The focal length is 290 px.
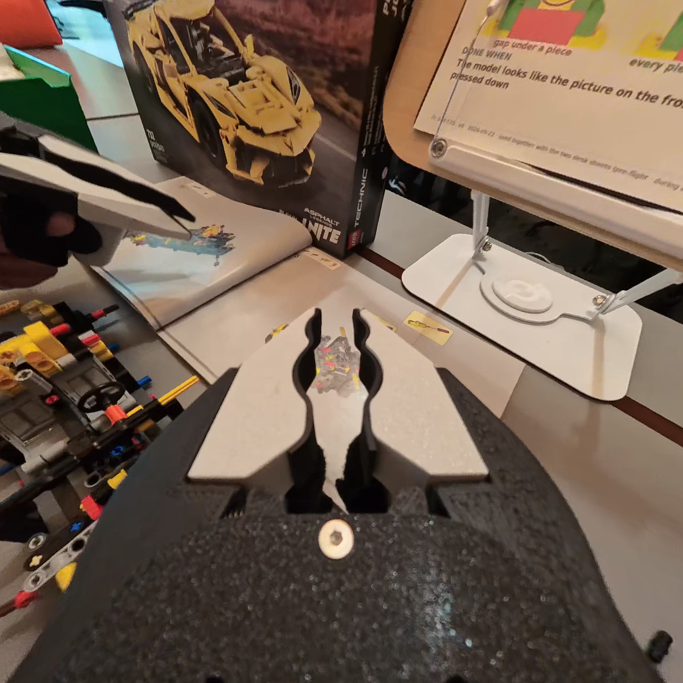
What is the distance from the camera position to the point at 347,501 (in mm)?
175

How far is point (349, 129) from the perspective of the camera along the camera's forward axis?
0.805 feet

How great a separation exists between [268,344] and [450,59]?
24.0 cm

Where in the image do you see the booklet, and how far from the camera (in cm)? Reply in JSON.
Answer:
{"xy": [221, 273], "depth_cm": 27.2}

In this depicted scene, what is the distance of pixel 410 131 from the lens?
8.91 inches

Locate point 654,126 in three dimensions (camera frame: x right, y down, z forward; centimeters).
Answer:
(16.4, -11.3, 15.0)

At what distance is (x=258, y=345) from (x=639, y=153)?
0.881ft

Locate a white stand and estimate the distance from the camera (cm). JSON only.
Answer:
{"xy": [554, 332], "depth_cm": 28.4}

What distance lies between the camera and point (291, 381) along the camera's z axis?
0.09 metres

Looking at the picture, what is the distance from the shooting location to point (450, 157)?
194 millimetres

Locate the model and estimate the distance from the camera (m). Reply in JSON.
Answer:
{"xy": [74, 406], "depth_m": 0.169}

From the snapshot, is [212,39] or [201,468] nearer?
[201,468]

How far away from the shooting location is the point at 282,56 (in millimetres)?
244

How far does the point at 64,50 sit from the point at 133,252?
4.063 ft

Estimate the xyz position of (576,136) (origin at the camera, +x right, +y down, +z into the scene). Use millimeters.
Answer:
(138, -120, 168)

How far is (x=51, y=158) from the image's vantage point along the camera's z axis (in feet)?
0.64

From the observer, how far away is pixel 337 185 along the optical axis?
283mm

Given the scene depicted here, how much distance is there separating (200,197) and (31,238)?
25.1 centimetres

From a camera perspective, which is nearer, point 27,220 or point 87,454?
point 87,454

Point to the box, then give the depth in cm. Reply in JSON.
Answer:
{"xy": [258, 111], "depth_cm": 28.9}

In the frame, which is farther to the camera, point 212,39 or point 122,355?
point 212,39
